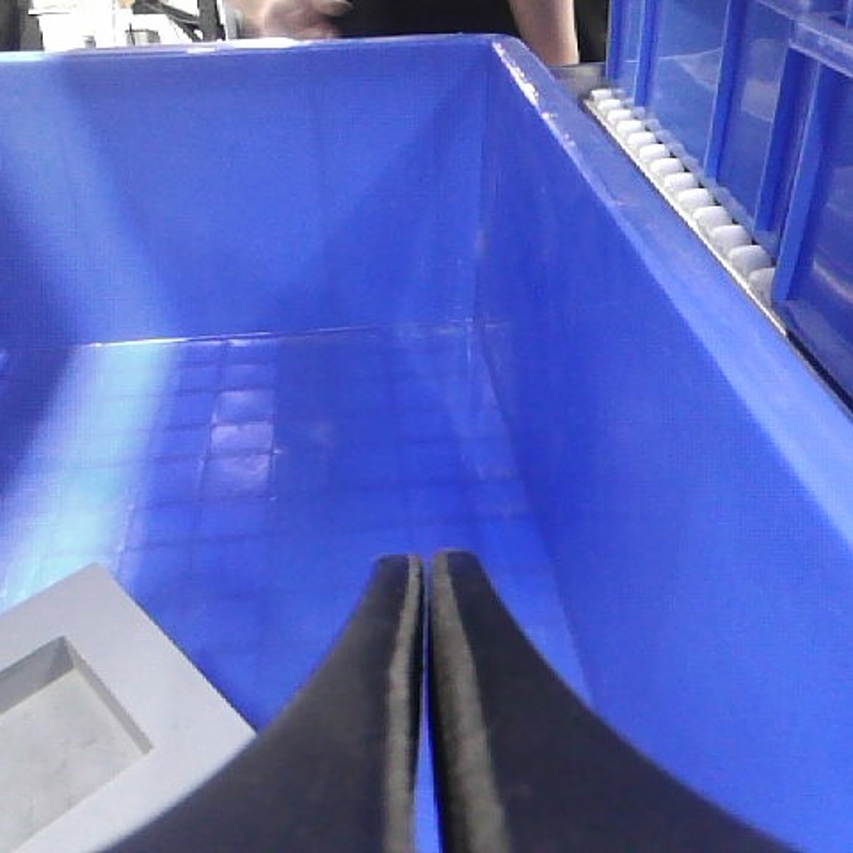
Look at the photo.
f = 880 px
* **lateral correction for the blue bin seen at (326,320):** Left.
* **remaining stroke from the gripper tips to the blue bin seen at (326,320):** 43cm.
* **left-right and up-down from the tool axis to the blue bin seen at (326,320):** Left: 5cm; down: 8cm.
